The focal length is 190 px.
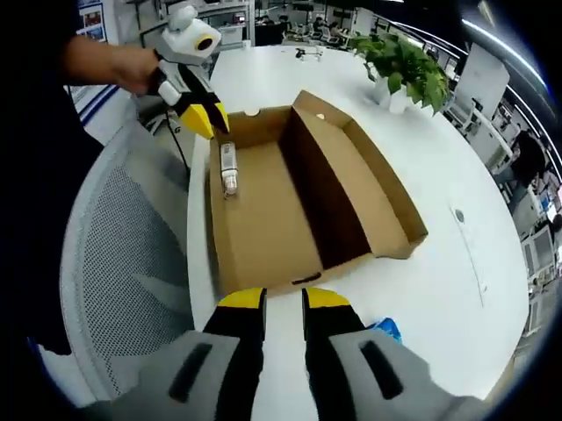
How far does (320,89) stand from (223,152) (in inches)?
18.99

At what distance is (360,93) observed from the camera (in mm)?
583

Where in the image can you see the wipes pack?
[386,330]

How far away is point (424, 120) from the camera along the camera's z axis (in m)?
0.542

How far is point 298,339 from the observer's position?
0.196 m

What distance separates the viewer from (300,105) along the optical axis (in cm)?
32.0

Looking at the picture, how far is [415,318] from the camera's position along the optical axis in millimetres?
199

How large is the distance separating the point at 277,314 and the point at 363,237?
0.481 feet

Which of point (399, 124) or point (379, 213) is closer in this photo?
point (379, 213)

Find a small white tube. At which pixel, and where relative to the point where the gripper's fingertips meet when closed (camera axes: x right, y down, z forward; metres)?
[228, 168], offset (-0.101, -0.121, 0.172)

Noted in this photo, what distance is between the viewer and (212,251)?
258 mm

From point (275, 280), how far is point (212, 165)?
0.183 m

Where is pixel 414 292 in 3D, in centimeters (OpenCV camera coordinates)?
(21.8, 14.1, 22.3)

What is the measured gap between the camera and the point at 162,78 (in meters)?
0.148

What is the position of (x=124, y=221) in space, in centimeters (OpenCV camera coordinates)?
(-21.6, 1.9, 18.5)

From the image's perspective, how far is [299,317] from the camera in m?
0.213

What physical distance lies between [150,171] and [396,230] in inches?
16.51

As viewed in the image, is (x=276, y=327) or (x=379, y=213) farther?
(x=379, y=213)

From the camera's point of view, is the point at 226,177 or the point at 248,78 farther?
the point at 248,78

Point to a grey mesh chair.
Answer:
(123, 281)
